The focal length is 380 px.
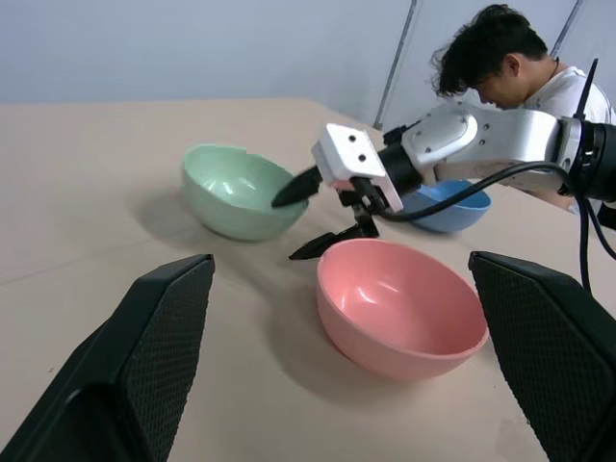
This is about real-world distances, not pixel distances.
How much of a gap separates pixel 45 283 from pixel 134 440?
0.27 metres

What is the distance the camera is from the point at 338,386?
254 millimetres

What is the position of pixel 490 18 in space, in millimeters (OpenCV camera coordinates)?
(441, -517, 902)

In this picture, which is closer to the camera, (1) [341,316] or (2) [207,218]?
(1) [341,316]

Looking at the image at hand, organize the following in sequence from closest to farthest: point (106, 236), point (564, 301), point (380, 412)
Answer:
point (564, 301)
point (380, 412)
point (106, 236)

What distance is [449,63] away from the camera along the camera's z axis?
91.2 cm

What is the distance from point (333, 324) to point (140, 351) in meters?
0.22

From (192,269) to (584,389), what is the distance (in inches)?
3.07

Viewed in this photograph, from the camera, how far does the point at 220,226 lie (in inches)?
14.13

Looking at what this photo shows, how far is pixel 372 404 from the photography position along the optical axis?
249 millimetres

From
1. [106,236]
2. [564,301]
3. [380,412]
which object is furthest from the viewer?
[106,236]

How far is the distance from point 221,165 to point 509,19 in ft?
2.83

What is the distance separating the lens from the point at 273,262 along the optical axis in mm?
354

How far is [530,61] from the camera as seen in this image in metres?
0.91

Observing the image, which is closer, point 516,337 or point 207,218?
point 516,337

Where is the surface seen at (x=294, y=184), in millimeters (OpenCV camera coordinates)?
(-13, -46, 361)

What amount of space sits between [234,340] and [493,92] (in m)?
0.96

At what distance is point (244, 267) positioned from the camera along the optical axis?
13.34 inches

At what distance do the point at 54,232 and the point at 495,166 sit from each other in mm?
371

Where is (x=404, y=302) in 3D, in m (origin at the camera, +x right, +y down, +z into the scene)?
(0.085, 0.062, 0.333)

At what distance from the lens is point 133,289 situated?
0.237 ft

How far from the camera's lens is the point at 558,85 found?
90.3 cm
